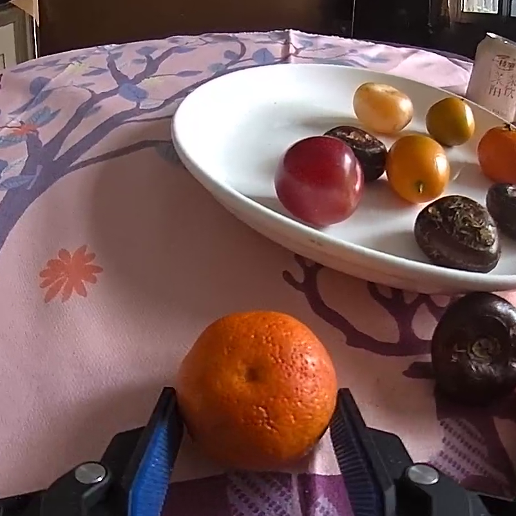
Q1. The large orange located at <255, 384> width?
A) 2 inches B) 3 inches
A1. A) 2 inches

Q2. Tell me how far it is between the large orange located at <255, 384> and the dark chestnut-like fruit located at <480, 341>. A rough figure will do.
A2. 3 inches.

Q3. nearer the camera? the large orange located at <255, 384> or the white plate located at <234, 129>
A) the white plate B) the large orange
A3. B) the large orange

